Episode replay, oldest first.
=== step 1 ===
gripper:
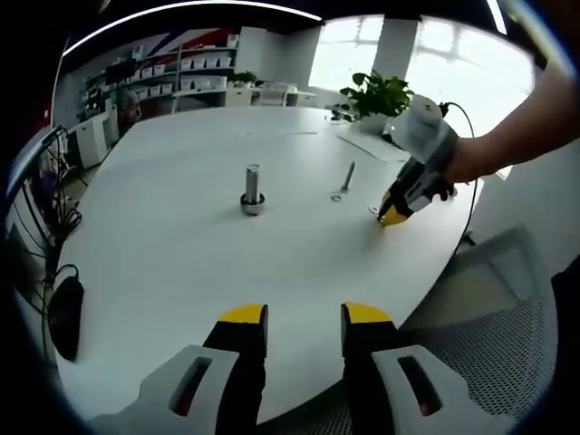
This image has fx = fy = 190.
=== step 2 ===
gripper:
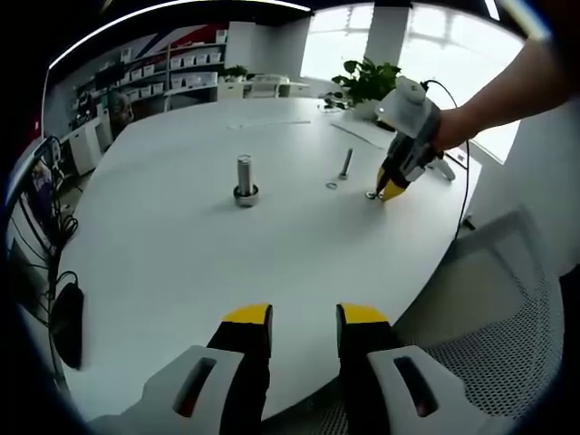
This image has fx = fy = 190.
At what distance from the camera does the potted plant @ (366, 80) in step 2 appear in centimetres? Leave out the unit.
73.6
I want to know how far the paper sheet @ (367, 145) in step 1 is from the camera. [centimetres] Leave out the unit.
66.9
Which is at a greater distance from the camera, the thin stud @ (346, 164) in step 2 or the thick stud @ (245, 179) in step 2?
thin stud
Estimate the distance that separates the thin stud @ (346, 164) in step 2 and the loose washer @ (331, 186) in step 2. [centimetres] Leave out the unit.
5.5
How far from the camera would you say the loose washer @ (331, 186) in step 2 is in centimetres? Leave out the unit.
32.7
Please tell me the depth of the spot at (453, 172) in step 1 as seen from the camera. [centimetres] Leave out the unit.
18.0
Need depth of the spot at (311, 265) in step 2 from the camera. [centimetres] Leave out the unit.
20.6
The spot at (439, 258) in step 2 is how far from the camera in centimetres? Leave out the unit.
23.5
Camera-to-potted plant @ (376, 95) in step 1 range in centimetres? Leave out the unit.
77.5
